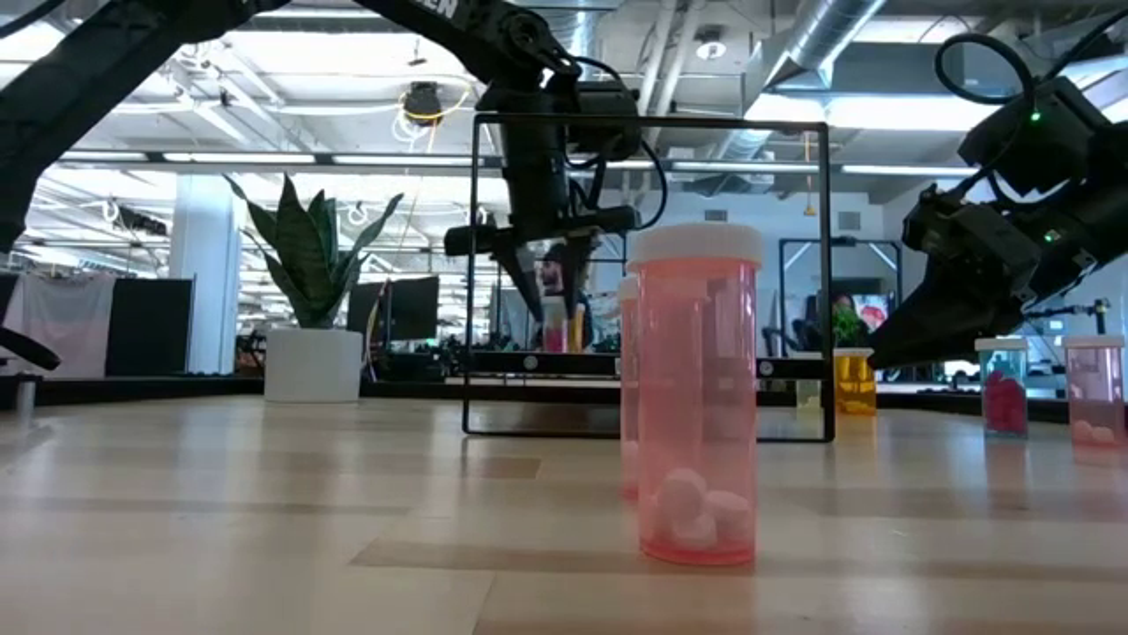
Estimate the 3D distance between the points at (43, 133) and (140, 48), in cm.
8.9
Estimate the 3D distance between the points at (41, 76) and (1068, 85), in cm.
72.7
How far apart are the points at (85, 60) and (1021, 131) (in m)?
0.67
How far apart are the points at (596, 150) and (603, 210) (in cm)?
8.6
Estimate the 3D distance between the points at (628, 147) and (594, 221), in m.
0.11
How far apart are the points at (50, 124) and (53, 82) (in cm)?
3.0
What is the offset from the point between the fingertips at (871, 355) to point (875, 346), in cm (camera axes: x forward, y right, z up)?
-2.5, -1.1, 0.8
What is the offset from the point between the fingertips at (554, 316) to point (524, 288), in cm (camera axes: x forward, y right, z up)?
-1.6, -2.8, 2.7
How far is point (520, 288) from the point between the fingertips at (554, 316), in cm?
4.4
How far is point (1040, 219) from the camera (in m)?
0.40
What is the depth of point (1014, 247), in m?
0.34
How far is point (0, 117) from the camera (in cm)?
38.6
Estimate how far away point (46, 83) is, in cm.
39.7
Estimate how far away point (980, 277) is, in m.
0.38
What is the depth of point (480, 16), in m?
0.51
